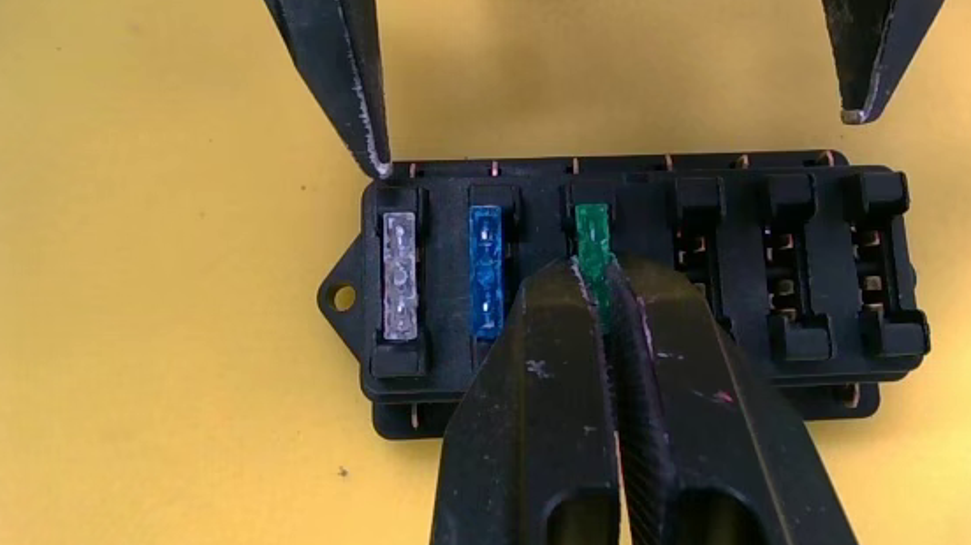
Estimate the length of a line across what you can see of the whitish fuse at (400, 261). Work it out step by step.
True size: about 1.9 cm
Edge pixels: (400, 213), (400, 340)
Size in pixels = 340 - 213 = 127 px
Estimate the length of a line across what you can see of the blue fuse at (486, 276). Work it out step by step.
True size: about 2.0 cm
Edge pixels: (486, 206), (486, 341)
Size in pixels = 341 - 206 = 135 px
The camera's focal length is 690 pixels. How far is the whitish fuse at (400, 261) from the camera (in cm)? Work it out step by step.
Depth = focal length * true size / size in pixels = 690 * 1.9 / 127 = 10.3 cm
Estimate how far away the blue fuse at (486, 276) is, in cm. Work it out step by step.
Depth = focal length * true size / size in pixels = 690 * 2.0 / 135 = 10.2 cm
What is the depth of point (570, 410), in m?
0.062
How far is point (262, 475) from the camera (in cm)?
12.0
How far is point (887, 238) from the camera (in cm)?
11.0
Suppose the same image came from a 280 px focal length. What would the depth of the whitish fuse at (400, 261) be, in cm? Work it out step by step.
Depth = focal length * true size / size in pixels = 280 * 1.9 / 127 = 4.2 cm
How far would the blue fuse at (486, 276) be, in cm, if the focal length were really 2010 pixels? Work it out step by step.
Depth = focal length * true size / size in pixels = 2010 * 2.0 / 135 = 29.8 cm
